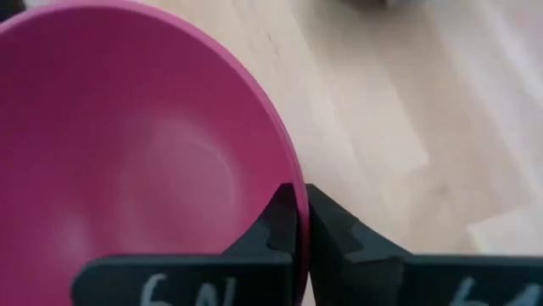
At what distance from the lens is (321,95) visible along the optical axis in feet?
0.734

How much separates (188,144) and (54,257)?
0.083 meters

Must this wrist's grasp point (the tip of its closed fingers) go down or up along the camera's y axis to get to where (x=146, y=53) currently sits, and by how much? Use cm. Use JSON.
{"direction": "up", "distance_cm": 5.8}

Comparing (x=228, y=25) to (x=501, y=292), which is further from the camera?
(x=228, y=25)

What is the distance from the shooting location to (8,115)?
114mm

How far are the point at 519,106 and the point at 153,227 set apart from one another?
25.7cm

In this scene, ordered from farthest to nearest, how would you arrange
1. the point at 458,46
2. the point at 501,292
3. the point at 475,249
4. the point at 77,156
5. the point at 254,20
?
the point at 254,20, the point at 458,46, the point at 475,249, the point at 77,156, the point at 501,292

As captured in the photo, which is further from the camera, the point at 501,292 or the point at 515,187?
the point at 515,187

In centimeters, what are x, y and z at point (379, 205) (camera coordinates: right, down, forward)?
(8.1, 3.9, 20.2)

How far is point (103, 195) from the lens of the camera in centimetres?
13.7

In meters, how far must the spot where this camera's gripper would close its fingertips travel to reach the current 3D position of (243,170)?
0.030

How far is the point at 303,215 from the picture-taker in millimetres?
85

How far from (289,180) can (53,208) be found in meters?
0.116

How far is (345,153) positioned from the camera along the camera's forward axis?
8.37 inches

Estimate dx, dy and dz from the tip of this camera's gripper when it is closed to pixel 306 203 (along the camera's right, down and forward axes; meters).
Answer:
(0.001, -0.003, -0.022)

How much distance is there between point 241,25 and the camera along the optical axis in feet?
0.813

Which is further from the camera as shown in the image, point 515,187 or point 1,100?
point 515,187

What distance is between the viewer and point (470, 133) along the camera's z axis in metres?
0.200

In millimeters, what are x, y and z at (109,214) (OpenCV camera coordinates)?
(-81, 31, 137)

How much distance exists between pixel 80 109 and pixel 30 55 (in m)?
0.027

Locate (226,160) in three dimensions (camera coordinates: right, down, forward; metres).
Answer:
(-0.021, 0.003, 0.129)

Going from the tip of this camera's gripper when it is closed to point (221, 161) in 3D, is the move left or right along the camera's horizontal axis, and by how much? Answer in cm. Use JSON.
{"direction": "left", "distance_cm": 3.4}

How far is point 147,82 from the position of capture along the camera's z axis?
0.390ft

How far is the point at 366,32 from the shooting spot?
22.6 centimetres

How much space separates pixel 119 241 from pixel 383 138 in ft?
0.613

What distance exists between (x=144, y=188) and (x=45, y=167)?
4.5 centimetres

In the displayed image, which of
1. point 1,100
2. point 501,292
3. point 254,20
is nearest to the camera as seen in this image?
point 501,292
